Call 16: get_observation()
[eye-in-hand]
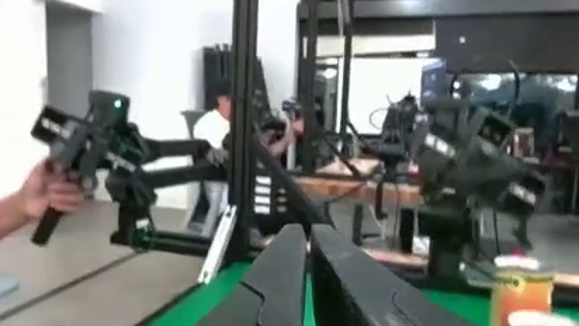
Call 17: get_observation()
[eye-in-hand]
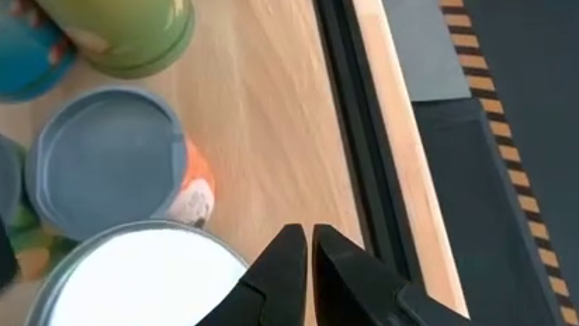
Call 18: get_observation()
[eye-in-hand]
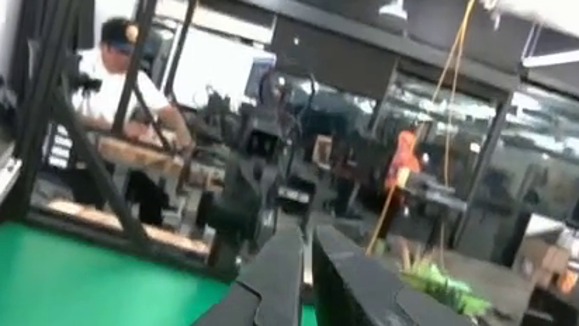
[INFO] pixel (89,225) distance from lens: 0.87 m
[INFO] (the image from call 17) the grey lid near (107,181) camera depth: 0.18 m
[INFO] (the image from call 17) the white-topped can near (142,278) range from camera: 0.13 m
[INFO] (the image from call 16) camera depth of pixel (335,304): 0.08 m
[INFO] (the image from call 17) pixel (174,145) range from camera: 0.17 m
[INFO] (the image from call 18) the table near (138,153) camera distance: 2.18 m
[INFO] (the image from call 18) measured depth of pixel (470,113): 5.03 m
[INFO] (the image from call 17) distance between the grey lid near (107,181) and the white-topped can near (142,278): 0.07 m
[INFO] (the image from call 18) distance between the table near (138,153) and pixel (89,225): 1.35 m
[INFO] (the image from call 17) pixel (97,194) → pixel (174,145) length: 0.04 m
